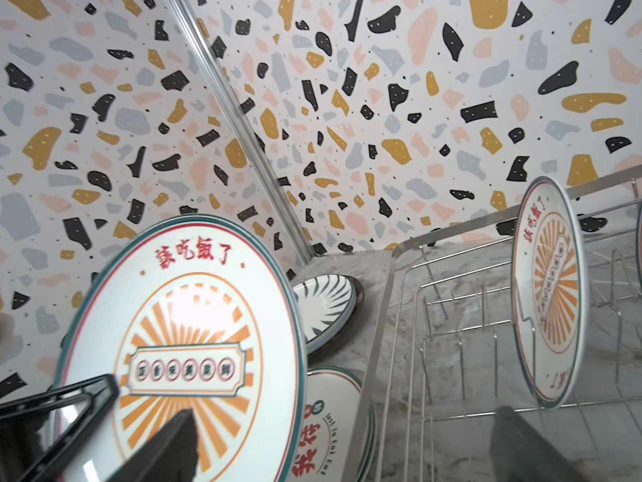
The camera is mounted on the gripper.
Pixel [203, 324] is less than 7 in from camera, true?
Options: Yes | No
No
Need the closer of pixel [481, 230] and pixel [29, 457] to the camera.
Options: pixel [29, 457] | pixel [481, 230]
pixel [29, 457]
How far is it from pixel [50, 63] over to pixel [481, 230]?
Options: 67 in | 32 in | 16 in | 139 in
32 in
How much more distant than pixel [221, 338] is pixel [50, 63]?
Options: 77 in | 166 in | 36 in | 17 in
17 in
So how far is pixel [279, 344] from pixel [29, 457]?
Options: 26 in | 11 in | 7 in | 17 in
7 in
